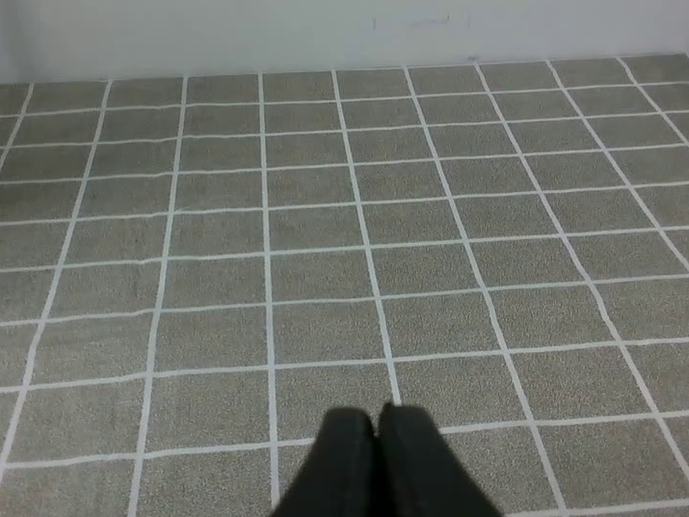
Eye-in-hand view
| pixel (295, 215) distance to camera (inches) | 17.7 |
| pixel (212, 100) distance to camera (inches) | 21.3 |
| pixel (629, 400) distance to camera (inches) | 14.0 |
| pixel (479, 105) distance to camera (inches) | 21.3 |
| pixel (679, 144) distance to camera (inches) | 20.0 |
